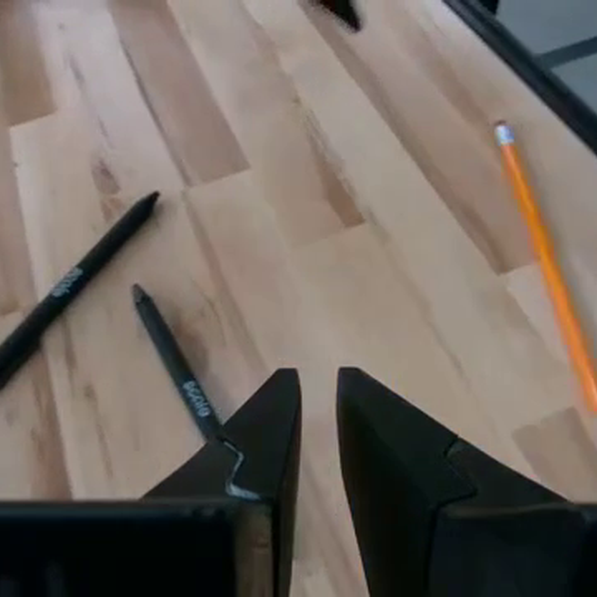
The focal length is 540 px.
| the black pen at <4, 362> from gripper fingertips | 0.202 meters. |
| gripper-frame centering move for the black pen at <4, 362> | Left: 0.141 meters and down: 0.058 meters. |
